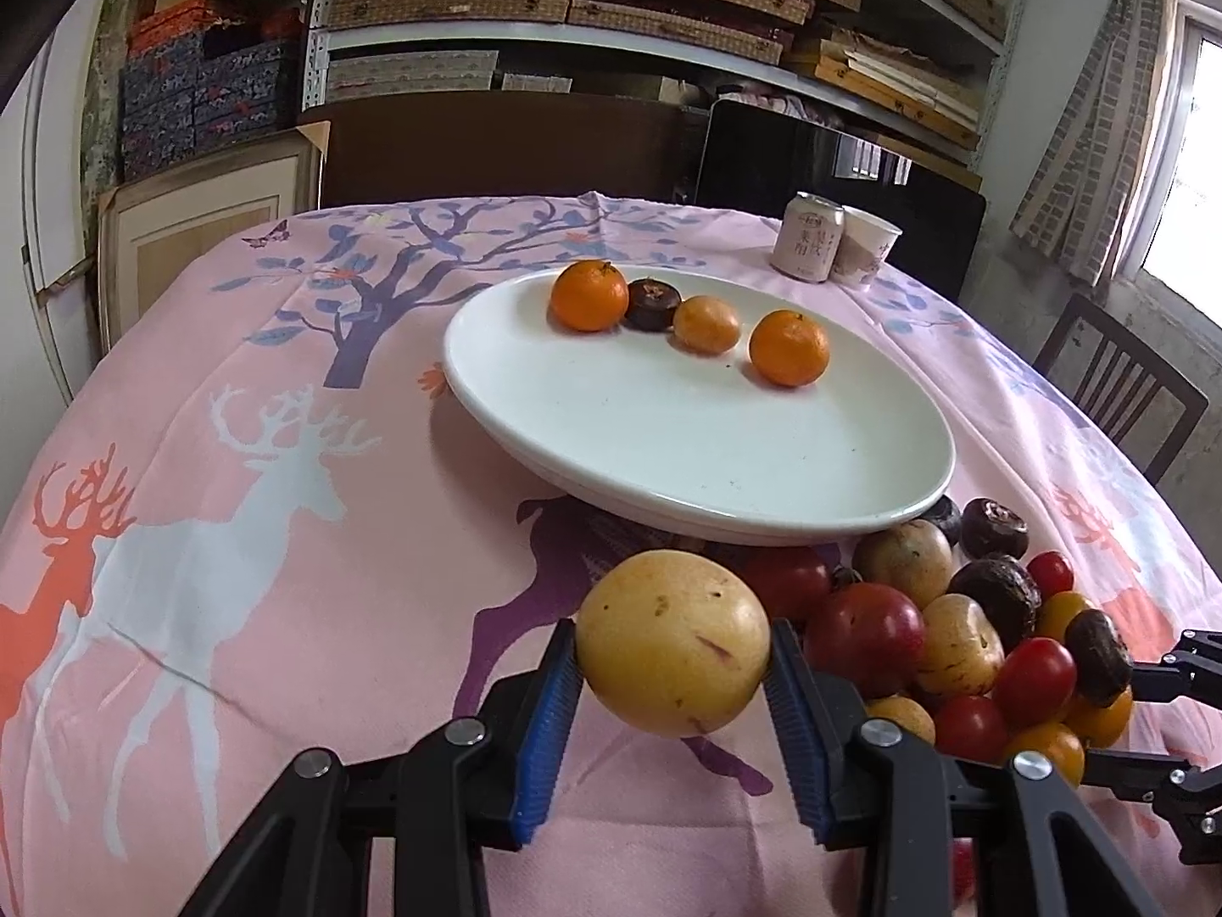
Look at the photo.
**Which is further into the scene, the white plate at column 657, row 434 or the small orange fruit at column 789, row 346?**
The small orange fruit

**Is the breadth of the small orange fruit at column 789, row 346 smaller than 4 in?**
Yes

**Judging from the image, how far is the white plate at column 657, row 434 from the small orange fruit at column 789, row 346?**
9.8 cm

